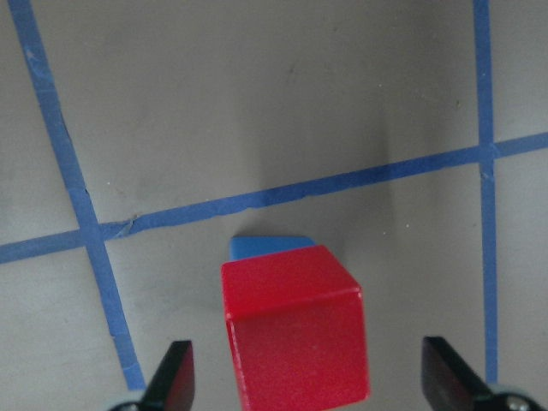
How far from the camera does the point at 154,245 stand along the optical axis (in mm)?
224

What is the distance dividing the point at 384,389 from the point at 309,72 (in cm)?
21.4

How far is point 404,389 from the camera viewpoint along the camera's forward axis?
0.28 meters

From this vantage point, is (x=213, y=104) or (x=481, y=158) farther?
(x=481, y=158)

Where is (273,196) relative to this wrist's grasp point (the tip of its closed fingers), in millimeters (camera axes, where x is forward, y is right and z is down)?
(68, -13, -63)

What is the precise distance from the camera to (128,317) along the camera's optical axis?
0.23 meters

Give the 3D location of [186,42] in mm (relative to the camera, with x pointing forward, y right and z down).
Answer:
(202, -45, -83)

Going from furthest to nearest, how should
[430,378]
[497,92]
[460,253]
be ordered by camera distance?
[460,253], [497,92], [430,378]

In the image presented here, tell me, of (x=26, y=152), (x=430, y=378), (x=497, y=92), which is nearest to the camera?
(x=430, y=378)

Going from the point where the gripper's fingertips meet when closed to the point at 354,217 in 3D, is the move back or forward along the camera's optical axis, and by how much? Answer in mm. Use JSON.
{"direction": "forward", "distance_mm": 79}

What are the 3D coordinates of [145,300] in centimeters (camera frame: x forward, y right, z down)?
(23.0, -7.5, 5.5)

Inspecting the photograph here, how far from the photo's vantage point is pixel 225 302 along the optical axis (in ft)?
0.48

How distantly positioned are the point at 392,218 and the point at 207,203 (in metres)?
0.11

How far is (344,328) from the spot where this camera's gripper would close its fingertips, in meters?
0.03

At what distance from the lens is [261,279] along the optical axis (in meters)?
0.16

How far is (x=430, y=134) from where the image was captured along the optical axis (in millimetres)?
235

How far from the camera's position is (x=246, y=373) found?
0.463ft

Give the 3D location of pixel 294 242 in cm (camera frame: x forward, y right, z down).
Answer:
(22.9, 1.1, 2.1)

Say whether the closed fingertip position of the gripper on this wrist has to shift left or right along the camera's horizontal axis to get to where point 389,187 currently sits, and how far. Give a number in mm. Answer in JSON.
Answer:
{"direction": "right", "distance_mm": 56}

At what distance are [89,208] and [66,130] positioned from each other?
0.04m

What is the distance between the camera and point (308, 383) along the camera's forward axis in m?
0.14

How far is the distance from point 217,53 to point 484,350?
0.26 meters

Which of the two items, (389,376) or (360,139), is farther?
(389,376)

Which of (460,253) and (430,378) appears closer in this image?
(430,378)

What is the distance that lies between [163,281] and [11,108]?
11.8 cm

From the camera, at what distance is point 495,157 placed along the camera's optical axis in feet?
0.81

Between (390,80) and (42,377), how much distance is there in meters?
0.26
